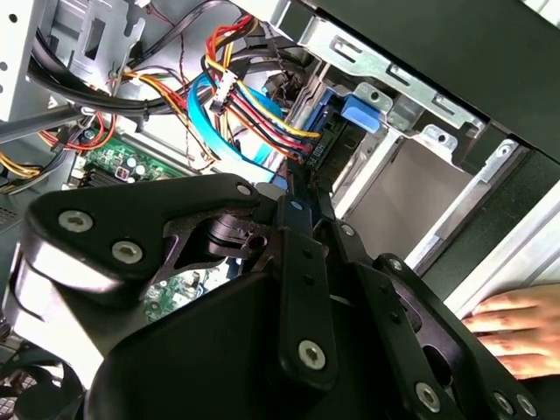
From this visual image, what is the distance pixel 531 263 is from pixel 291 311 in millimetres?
396

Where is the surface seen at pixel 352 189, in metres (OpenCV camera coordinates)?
(0.036, -0.009, 0.171)

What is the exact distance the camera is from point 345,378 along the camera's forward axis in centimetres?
7.1

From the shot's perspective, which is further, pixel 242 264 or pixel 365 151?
pixel 365 151

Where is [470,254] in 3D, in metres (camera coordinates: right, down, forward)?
(0.089, 0.021, 0.160)

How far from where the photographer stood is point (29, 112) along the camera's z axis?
0.22m

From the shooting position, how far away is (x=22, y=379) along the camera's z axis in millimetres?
331

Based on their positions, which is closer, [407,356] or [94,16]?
[407,356]

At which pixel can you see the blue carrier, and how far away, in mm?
(329, 122), 160 mm

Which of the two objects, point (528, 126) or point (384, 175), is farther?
point (384, 175)

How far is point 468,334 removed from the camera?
9.7cm

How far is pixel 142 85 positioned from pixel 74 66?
6.0cm

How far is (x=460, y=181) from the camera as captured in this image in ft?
0.53

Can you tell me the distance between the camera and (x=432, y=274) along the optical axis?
165 millimetres

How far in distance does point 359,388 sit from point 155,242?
0.170 feet

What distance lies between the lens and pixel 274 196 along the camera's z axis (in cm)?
12.9

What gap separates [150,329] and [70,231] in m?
0.02

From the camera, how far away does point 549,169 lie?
143mm
